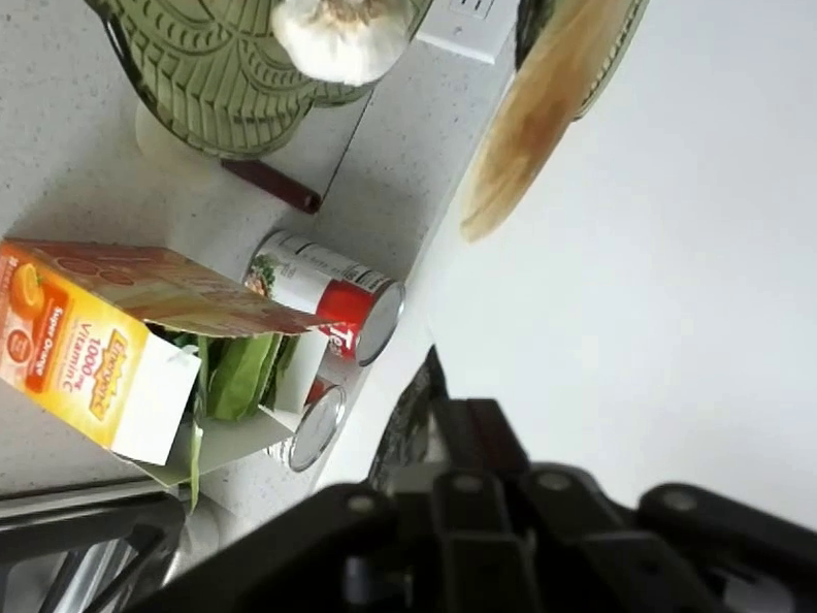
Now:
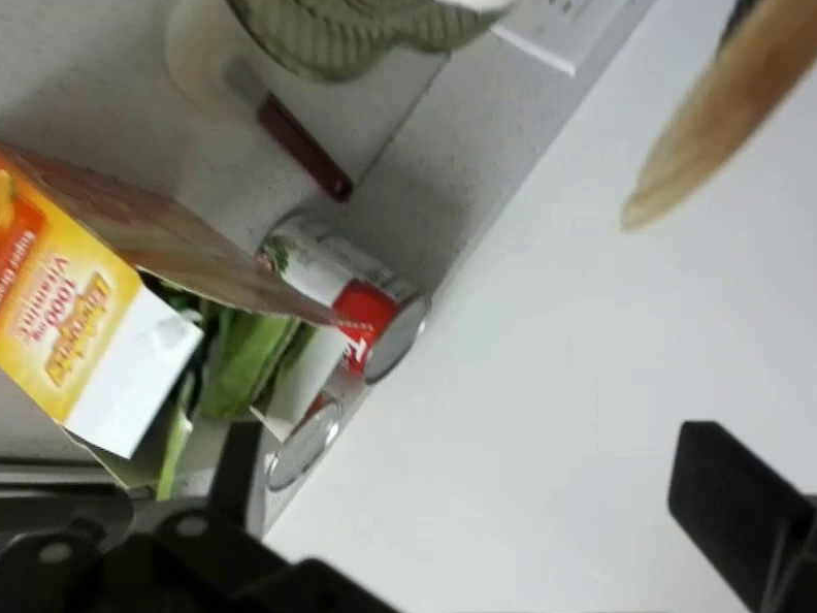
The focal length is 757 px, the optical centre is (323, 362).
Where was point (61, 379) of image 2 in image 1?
[102, 414]
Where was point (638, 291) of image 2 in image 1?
[585, 243]
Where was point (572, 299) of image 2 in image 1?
[529, 260]
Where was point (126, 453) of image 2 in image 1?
[161, 461]
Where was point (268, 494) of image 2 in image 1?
[294, 476]
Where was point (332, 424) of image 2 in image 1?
[339, 406]
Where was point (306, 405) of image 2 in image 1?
[306, 394]
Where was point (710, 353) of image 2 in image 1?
[656, 286]
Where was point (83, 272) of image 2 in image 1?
[104, 331]
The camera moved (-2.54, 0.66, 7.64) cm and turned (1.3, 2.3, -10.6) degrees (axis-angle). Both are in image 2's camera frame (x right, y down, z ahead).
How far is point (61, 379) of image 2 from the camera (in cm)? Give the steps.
Same point in image 1: (102, 414)
Lens distortion: small
Without the rotation = (102, 414) rotated by (-1.3, -2.3, 10.6) degrees = (61, 387)
Parallax in y = 387 - 379 = 8 px, too small to triangulate
Depth ≈ 27.7 cm
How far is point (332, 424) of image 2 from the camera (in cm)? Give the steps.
Same point in image 1: (339, 406)
Lens distortion: small
Without the rotation = (339, 406) rotated by (-1.3, -2.3, 10.6) degrees = (299, 423)
Parallax in x = 299 - 332 = -33 px
Pixels from centre = 299 - 323 = -24 px
Depth = (focal length * move right - pixels from centre * move ahead) / parallax = (757 * (-2.54) - (-24) * 7.64) / (-33) = (-1922.78 - (-183.36)) / (-33) = -1739.42 / (-33) = 52.7 cm
